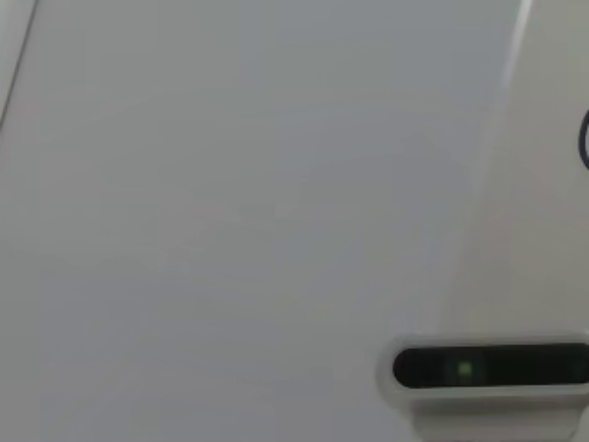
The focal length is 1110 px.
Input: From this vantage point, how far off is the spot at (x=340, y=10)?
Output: 81.6 cm
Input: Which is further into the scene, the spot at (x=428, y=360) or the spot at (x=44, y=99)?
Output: the spot at (x=44, y=99)
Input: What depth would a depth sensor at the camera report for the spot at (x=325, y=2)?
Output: 81.8 cm
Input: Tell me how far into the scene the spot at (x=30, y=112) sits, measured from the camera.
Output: 82.4 cm
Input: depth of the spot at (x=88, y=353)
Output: 80.1 cm
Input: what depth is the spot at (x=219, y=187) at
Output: 80.1 cm
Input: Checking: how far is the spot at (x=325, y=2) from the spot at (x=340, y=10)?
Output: 1.2 cm
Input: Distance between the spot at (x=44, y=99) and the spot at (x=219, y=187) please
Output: 14.7 cm
